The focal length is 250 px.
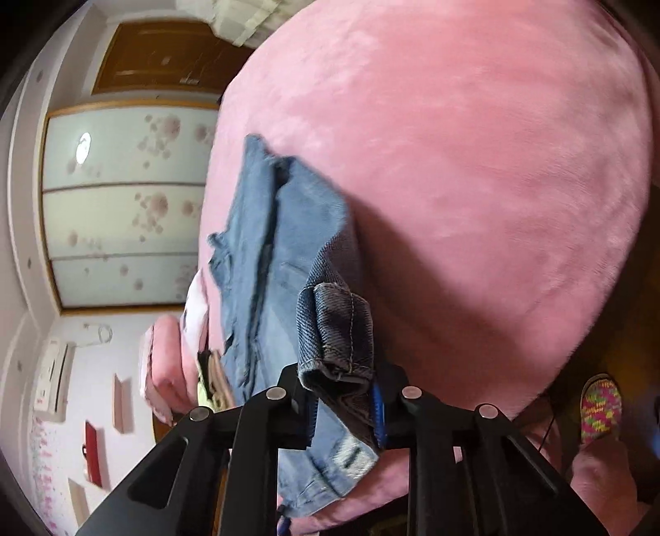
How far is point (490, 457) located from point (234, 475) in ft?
0.214

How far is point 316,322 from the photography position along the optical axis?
8.9 cm

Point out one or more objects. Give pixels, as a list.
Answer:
- knit slipper (599, 406)

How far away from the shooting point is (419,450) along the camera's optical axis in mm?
52

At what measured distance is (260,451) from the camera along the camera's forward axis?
52 millimetres

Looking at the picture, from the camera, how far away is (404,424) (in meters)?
0.067

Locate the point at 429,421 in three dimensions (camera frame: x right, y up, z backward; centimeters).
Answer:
(2.8, -4.1, -6.2)

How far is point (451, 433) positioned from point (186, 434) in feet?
0.251

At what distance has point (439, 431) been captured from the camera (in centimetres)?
5.8

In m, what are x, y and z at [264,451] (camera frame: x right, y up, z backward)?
(-0.018, -0.044, -0.053)

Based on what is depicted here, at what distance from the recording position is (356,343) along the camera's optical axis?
89 millimetres

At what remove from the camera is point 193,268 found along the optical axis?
2.660m

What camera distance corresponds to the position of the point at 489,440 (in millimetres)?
50
